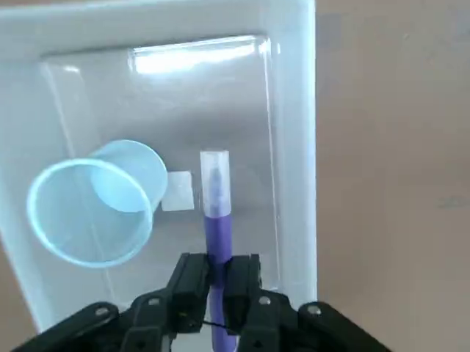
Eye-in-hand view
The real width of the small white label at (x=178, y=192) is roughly 2.9 centimeters.
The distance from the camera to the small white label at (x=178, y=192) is 31.3 centimeters.
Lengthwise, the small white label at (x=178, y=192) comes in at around 4.5 centimeters.
